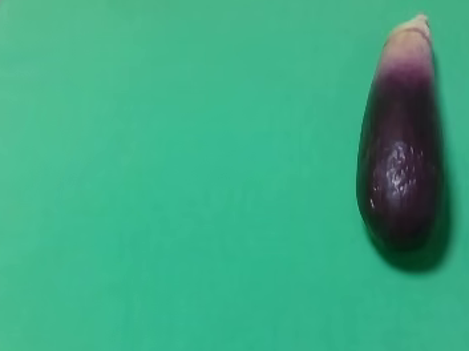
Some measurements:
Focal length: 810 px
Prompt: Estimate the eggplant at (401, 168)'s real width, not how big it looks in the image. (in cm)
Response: 3.9 centimetres.

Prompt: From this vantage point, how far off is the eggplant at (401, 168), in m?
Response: 0.390 metres.

